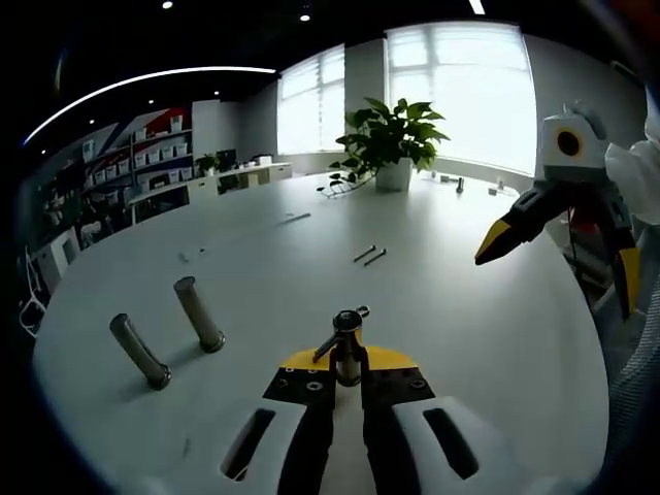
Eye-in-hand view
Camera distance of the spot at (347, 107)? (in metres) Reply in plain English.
The distance from the camera to the spot at (347, 107) is 2.61 m.
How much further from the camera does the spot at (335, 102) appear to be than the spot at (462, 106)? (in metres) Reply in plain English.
Measured from the camera, the spot at (335, 102) sits behind the spot at (462, 106) by 1.07 m.
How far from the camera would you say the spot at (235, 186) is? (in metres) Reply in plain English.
Relative to the camera, the spot at (235, 186) sits at a depth of 3.95 m.
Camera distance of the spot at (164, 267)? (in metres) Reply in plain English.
The spot at (164, 267) appears at a camera distance of 0.27 m.
